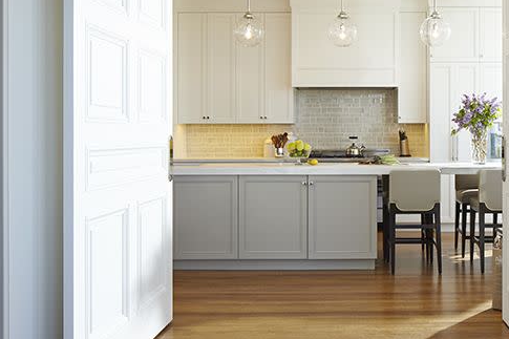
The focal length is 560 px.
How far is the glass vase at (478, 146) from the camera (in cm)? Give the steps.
Opposite edges: (481, 133), (481, 164)
Actual size ≈ 28.6 cm
Apparent size = 164 − 133 = 31 px
Distance from the camera = focal length × actual size ÷ apparent size = 560 × 28.6 ÷ 31 = 516.6 cm
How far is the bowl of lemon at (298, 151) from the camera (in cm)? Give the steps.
Opposite edges: (286, 149), (311, 149)
Actual size ≈ 23.3 cm
Apparent size = 311 − 286 = 25 px
Distance from the camera = focal length × actual size ÷ apparent size = 560 × 23.3 ÷ 25 = 521.9 cm
